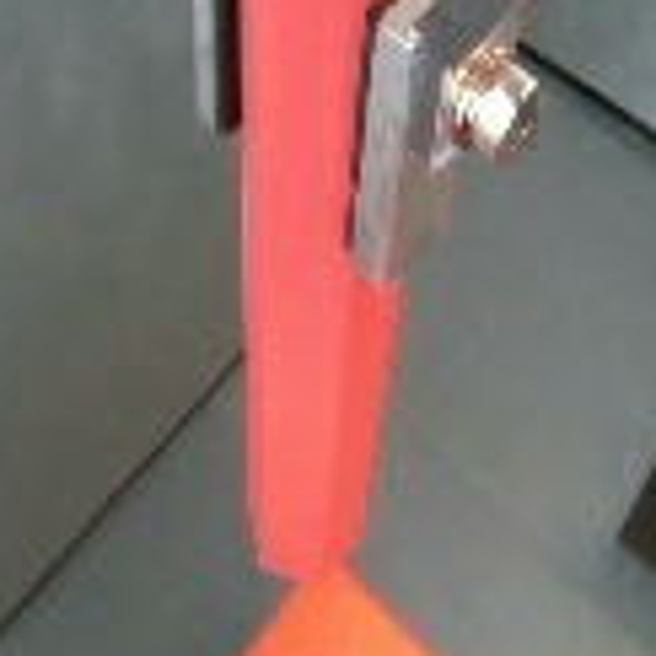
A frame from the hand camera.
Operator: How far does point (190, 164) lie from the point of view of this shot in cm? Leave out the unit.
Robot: 47.3
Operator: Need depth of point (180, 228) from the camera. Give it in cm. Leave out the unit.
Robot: 46.9
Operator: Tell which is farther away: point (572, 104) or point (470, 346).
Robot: point (572, 104)
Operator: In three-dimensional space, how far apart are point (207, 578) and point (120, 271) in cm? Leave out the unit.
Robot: 13.0
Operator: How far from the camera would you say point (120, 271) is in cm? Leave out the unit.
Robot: 44.7
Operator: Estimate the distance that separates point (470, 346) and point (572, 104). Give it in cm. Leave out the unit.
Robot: 19.2
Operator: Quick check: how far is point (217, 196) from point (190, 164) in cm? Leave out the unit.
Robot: 2.2
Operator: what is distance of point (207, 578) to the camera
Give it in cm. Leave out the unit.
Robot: 43.6
